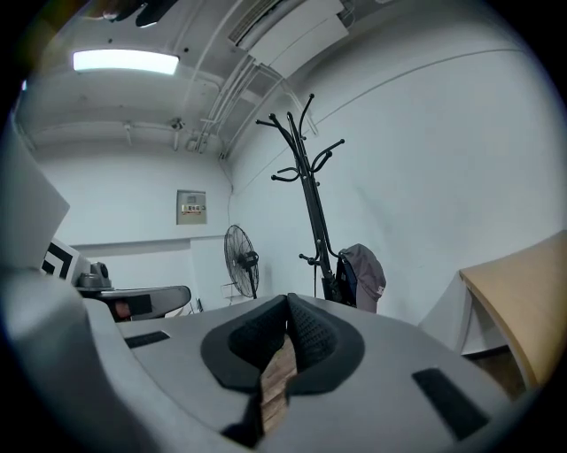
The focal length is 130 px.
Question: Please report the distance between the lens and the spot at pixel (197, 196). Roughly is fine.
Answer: 2.0 m

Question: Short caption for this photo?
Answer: White-walled room with coat rack and fan

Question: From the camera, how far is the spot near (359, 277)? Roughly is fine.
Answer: 0.4 m

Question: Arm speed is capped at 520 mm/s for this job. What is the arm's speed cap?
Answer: 520 mm/s

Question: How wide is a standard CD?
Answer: A standard CD is 12 centimetres across.

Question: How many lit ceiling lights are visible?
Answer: One light

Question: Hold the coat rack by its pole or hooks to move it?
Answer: Pole

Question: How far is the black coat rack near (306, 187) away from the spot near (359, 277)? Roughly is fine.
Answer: 0.4 m

